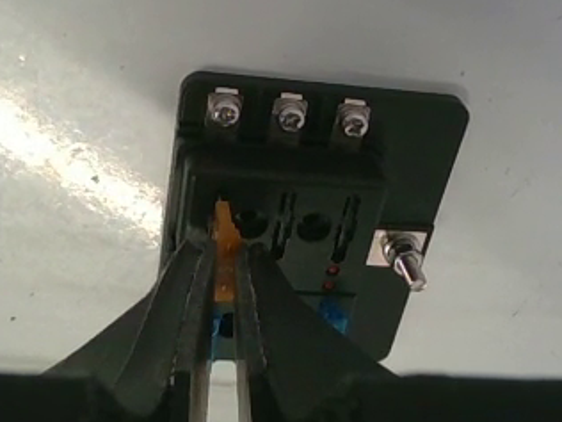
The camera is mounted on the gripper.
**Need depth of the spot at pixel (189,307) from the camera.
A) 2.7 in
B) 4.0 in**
B

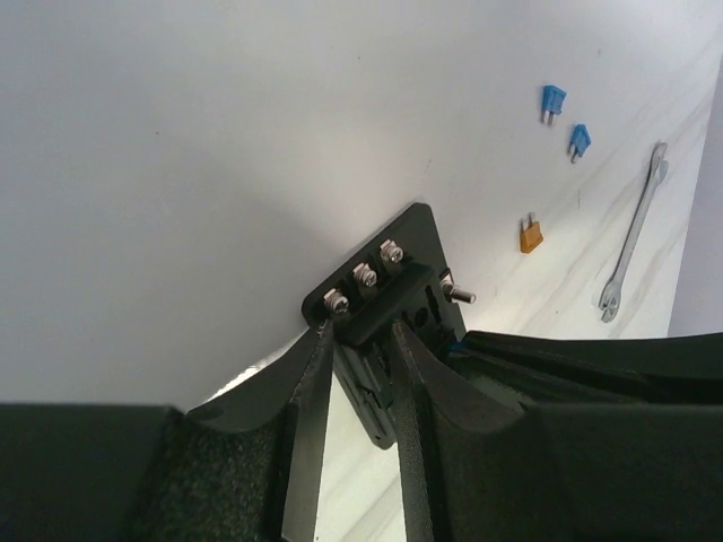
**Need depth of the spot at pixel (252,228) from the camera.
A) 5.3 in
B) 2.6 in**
A

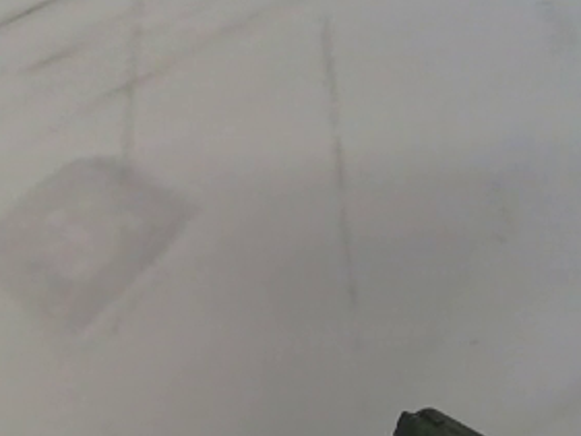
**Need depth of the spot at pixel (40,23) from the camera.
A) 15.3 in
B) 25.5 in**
A

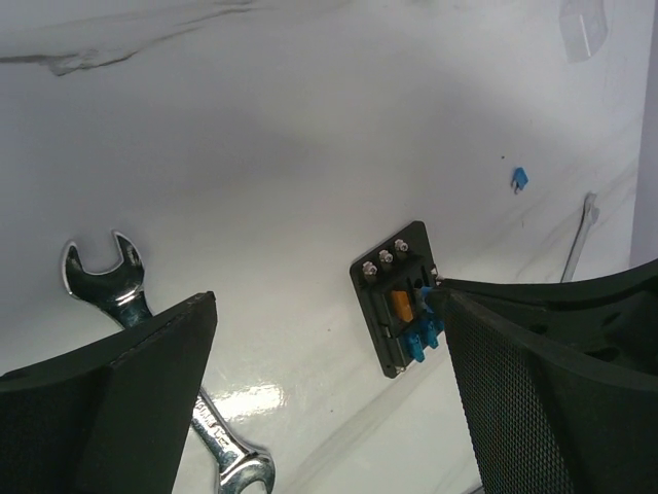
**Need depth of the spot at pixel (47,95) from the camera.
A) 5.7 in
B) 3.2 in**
A

